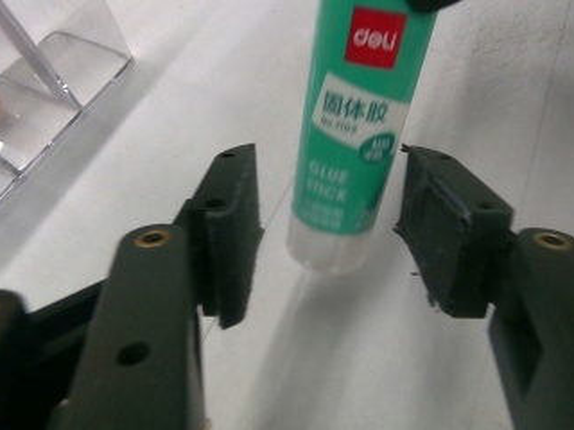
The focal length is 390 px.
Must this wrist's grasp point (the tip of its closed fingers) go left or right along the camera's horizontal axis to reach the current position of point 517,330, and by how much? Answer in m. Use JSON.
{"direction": "right", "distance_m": 0.034}

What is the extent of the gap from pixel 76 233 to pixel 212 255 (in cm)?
10.7

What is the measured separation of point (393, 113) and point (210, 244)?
2.07 inches

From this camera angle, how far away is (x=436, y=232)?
92mm

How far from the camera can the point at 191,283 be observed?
7.0cm

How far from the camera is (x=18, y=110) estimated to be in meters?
0.19

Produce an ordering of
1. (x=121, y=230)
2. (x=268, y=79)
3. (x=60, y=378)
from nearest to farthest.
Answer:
(x=60, y=378)
(x=121, y=230)
(x=268, y=79)

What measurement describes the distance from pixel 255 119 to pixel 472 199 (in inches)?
4.94

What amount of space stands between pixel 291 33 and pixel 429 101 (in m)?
0.09

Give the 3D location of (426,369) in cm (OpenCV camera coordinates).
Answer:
(4.8, 5.3, 13.1)

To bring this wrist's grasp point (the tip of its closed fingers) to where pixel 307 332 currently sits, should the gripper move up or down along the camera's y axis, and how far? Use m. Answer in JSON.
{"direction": "down", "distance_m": 0.047}

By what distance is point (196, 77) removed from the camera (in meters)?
0.20

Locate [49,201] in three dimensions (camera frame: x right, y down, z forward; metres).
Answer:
(-0.103, -0.006, 0.172)

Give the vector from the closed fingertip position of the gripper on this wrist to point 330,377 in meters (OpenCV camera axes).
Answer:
(0.005, 0.060, 0.024)

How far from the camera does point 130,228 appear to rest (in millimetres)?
164

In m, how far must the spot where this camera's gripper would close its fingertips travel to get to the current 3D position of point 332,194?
0.003

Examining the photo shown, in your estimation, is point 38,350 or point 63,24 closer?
point 38,350

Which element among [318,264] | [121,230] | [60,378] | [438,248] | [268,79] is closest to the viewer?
[60,378]

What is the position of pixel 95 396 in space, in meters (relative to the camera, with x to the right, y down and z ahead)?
(-0.024, 0.023, 0.049)

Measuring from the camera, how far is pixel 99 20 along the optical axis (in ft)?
0.63

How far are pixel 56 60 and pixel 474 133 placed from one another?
0.21 meters

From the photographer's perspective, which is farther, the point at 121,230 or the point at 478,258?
the point at 121,230

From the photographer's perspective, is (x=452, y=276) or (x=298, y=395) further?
(x=298, y=395)

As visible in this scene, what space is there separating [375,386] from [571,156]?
0.13m

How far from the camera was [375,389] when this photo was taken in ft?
0.42

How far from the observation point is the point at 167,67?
0.21m

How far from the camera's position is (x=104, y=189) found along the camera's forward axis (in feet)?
0.57
